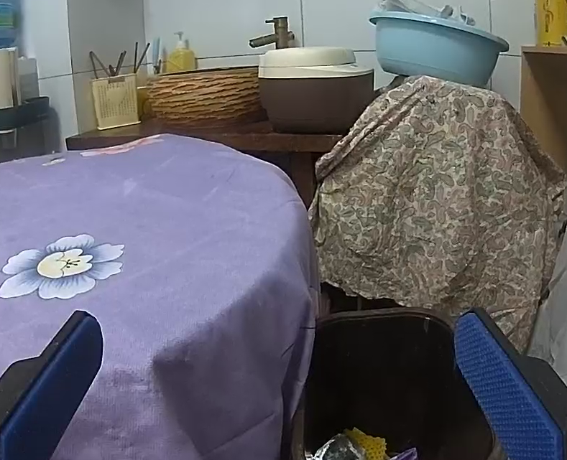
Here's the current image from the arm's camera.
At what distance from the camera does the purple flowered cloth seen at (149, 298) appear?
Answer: About 34.0 centimeters
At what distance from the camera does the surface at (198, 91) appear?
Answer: About 101.1 centimeters
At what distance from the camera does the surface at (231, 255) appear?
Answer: About 41.1 centimeters
